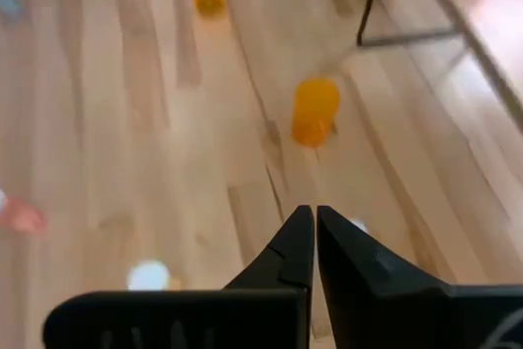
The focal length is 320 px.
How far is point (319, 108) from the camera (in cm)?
30.7
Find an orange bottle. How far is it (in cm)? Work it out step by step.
Pixel: (315, 109)
Edge pixels: (294, 109), (336, 114)
Apparent span = sqrt((336 - 294)^2 + (114 - 109)^2) = 42 px
True span ≈ 4.1 cm
Distance from the camera = focal length * true span / apparent span = 320 * 4.1 / 42 = 31.2 cm
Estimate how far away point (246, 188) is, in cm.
32.2
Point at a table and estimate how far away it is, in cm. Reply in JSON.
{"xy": [123, 140], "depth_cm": 33.4}
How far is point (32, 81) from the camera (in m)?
0.36
